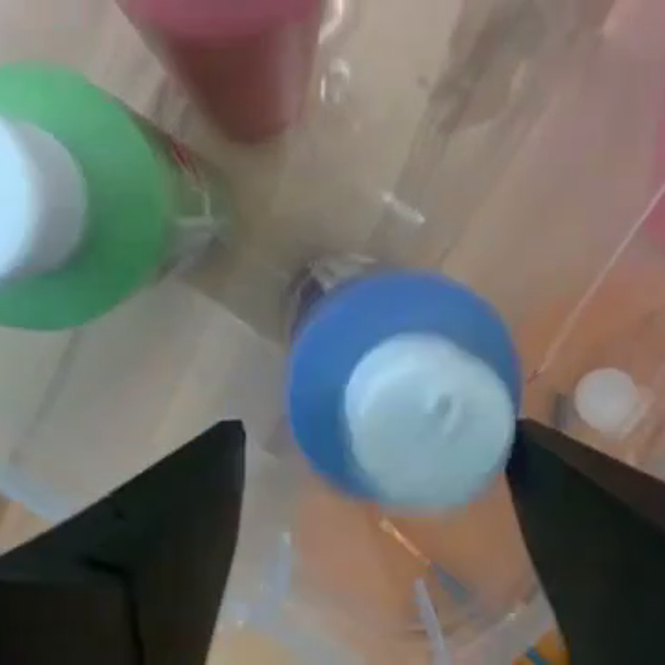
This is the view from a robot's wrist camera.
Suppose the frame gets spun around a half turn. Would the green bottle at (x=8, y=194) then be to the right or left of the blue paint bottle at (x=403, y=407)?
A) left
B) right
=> B) right
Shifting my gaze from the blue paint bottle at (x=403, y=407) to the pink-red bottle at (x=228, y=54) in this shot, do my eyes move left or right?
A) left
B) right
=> A) left
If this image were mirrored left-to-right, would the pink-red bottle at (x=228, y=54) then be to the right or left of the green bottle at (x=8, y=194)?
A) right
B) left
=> B) left
